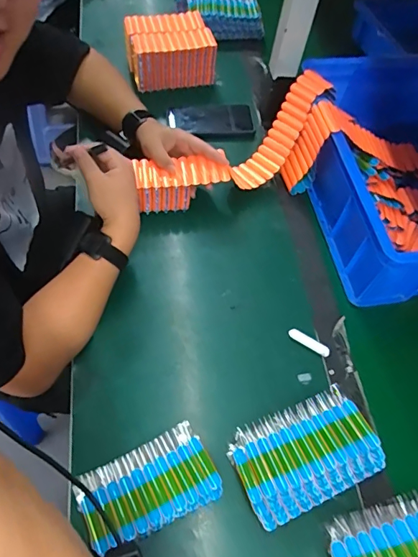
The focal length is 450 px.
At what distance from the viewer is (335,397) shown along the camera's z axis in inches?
23.32

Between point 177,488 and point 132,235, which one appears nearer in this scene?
point 177,488

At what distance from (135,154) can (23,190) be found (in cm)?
22.4

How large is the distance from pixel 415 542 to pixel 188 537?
25.4 centimetres

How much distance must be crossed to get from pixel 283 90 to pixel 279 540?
2.277 ft

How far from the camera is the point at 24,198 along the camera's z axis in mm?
801

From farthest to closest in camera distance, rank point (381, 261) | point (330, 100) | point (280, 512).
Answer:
1. point (330, 100)
2. point (381, 261)
3. point (280, 512)

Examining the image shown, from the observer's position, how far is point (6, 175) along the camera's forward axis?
71.9 centimetres

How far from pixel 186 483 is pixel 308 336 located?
266 millimetres

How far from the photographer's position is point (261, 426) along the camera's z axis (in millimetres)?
562

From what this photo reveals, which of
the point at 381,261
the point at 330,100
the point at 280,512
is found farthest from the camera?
the point at 330,100

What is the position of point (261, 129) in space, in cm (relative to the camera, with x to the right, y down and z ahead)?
(10.0, -28.4, 86.2)

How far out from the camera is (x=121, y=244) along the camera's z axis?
23.84 inches

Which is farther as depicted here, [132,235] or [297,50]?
[297,50]

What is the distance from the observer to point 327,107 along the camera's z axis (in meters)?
0.697

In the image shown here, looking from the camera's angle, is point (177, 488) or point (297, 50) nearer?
point (177, 488)

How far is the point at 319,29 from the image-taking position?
140.9 cm

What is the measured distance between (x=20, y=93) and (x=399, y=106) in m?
0.667

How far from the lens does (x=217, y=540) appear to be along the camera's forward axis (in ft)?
1.706

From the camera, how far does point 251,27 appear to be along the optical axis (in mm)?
988

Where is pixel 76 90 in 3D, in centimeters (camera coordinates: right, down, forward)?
(-24.2, -34.3, 81.0)

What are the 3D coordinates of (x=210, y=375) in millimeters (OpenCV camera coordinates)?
(1, 135, 624)

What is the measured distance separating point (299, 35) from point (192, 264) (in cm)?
40.9
